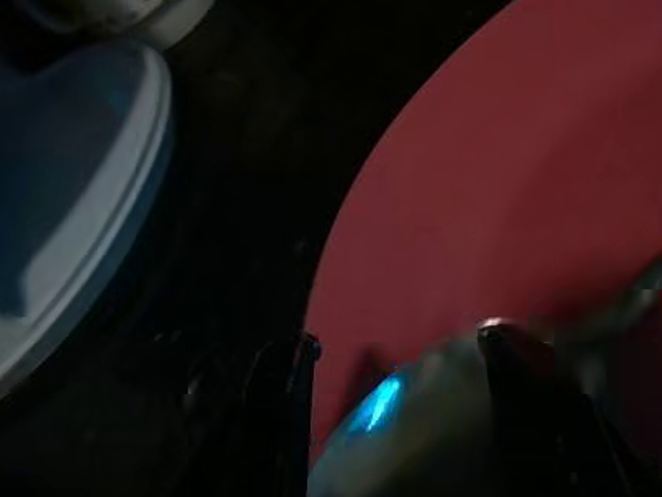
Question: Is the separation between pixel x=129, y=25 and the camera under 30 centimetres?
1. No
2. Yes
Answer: 1

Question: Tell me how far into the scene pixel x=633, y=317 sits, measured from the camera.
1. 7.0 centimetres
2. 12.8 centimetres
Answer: 2

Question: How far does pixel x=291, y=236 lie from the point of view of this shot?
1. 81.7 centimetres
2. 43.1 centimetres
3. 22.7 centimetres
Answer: 3

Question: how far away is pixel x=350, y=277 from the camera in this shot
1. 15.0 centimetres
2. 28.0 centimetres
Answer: 1

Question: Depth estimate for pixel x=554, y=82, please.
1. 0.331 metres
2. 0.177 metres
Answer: 2

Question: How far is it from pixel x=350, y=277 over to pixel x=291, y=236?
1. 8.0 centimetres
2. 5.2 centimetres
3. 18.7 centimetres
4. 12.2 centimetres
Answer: 1

